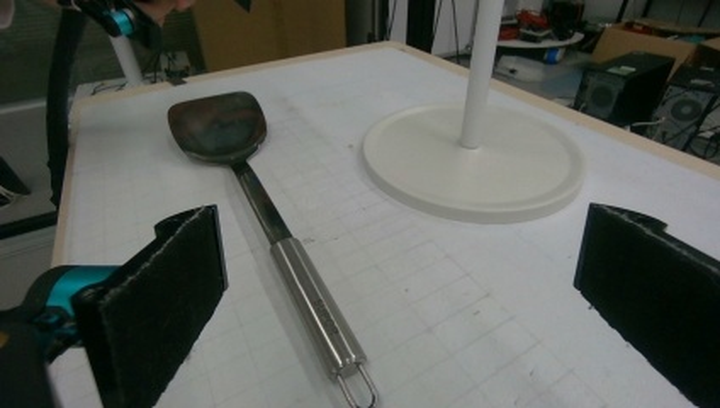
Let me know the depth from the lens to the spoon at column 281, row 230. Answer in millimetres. It's about 267 mm away.
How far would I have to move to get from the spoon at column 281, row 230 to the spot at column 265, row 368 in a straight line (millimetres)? My estimate is 97 mm.
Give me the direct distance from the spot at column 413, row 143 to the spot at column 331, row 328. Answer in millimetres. I get 222 mm.
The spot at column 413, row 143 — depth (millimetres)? Roughly 370 mm.
